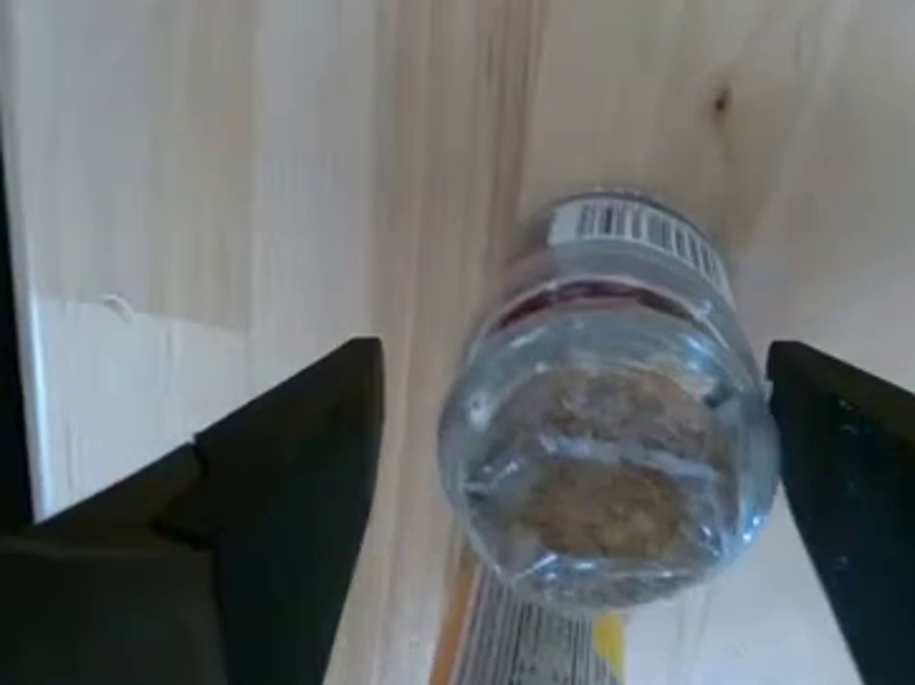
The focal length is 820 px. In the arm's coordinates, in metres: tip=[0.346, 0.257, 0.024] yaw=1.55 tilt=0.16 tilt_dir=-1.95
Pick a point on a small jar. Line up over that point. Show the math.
Small jar: pixel (607, 443)
Spot straight below the gripper: (586, 377)
Offset right in the picture ≈ 0.004 m
Offset up in the picture ≈ 0.003 m
Picture right, in the arm's axes = (cos(yaw), sin(yaw)) = (cos(1.55), sin(1.55)) = (0.021, 1.000)
Picture up, in the arm's axes = (-sin(yaw), cos(yaw)) = (-1.000, 0.021)
Move = offset right × picture right + offset up × picture up = 0.004 × (0.021, 1.000) + 0.003 × (-1.000, 0.021) = (-0.003, 0.004) m
Target = tip + move = (0.346, 0.257) + (-0.003, 0.004) = (0.343, 0.261) m
Distance to move = √((-0.003)² + 0.004²) = 0.005 m
Already lined up (within 0.02 m)? 0.005 < 0.02, so yes
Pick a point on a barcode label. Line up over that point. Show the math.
Barcode label: pixel (592, 218)
Spot straight below the gripper: (586, 377)
Offset right in the picture ≈ 0.000 m
Offset up in the picture ≈ 0.017 m
Picture right, in the arm's axes = (cos(yaw), sin(yaw)) = (cos(1.55), sin(1.55)) = (0.021, 1.000)
Picture up, in the arm's axes = (-sin(yaw), cos(yaw)) = (-1.000, 0.021)
Move = offset right × picture right + offset up × picture up = 0.000 × (0.021, 1.000) + 0.017 × (-1.000, 0.021) = (-0.017, 0.000) m
Target = tip + move = (0.346, 0.257) + (-0.017, 0.000) = (0.329, 0.257) m
Distance to move = √((-0.017)² + 0.000²) = 0.017 m
Already lined up (within 0.02 m)? 0.017 < 0.02, so yes
